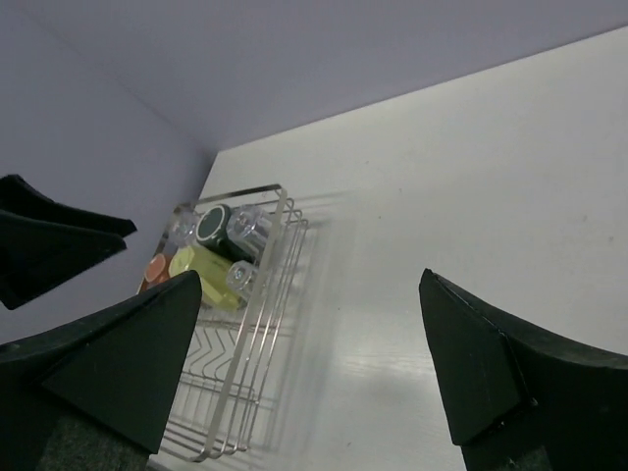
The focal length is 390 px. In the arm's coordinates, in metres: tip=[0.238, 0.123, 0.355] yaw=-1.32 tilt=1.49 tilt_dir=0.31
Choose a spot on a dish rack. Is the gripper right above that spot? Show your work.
Dish rack: pixel (219, 399)
Where the gripper would land: (515, 413)
Error right in the image ≈ -0.314 m
Error up in the image ≈ 0.027 m
Image right, in the arm's axes = (cos(yaw), sin(yaw)) = (cos(-1.32), sin(-1.32)) = (0.248, -0.969)
Image up, in the arm's axes = (-sin(yaw), cos(yaw)) = (0.969, 0.248)
Move = error right × image right + error up × image up = -0.314 × (0.248, -0.969) + 0.027 × (0.969, 0.248) = (-0.052, 0.311) m
Target = tip + move = (0.238, 0.123) + (-0.052, 0.311) = (0.186, 0.434) m
Length of the move = √((-0.052)² + 0.311²) = 0.315 m
Lined up (within 0.02 m)? 0.315 ≥ 0.02, so no
